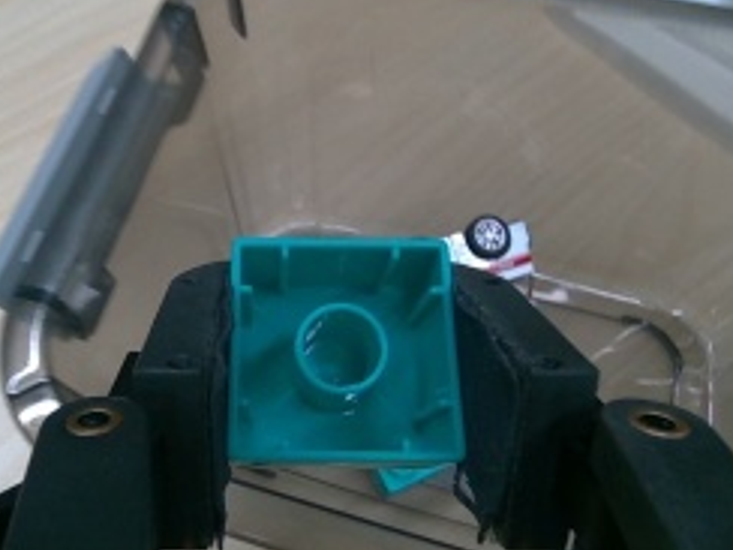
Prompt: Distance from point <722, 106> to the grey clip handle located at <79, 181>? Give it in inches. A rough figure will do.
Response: 7

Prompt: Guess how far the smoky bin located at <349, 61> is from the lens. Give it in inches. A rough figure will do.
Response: 9

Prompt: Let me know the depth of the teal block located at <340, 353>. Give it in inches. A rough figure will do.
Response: 4

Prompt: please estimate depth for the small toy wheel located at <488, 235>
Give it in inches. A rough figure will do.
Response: 10

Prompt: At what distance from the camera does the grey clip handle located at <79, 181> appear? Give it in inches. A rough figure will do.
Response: 6

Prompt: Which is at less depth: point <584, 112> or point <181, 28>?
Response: point <181, 28>

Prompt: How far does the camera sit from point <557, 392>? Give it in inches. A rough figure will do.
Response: 3

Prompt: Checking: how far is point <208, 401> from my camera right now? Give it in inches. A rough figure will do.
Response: 3

